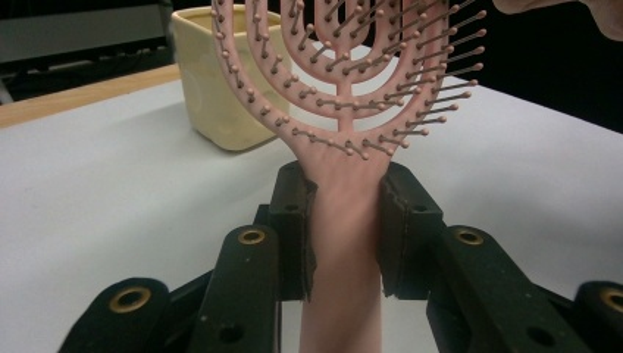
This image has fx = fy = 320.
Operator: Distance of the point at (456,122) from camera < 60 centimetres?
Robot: Yes
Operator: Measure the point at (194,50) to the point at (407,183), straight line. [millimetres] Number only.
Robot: 228
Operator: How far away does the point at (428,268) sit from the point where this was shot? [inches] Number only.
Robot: 3.1
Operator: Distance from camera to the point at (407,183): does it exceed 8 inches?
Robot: No
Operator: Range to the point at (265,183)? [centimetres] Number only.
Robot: 27.8
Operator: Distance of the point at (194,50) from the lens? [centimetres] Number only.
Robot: 25.4
